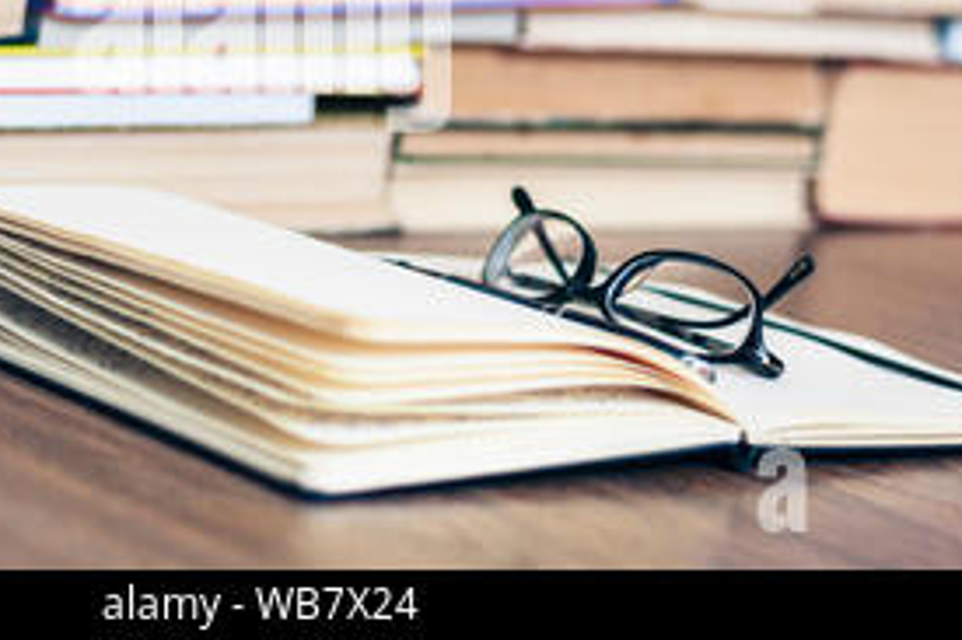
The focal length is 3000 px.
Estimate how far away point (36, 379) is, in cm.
89.6
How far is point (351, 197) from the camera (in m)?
1.187
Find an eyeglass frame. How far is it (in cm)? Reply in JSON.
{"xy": [634, 278], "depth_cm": 98.7}
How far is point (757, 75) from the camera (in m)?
1.270
